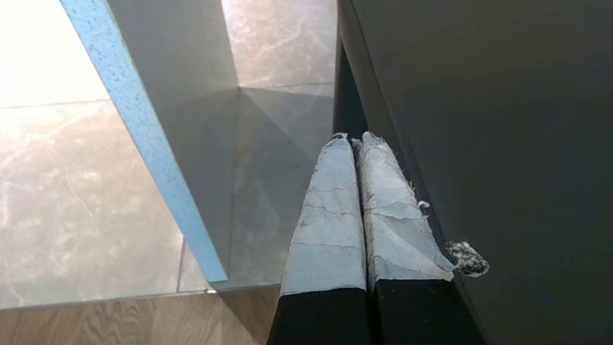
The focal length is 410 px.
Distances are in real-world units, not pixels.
Question: how far apart the point at (x=150, y=295) and the point at (x=114, y=191)
Answer: 30.2 centimeters

Question: does the point at (x=68, y=280) sit further than 60 centimeters away from the lens
(Y/N)
Answer: Y

Question: What's the range from the camera to the point at (x=150, y=295)?
Answer: 81.5 centimeters

Question: distance from camera to the point at (x=258, y=214)?
Answer: 93.1 centimeters

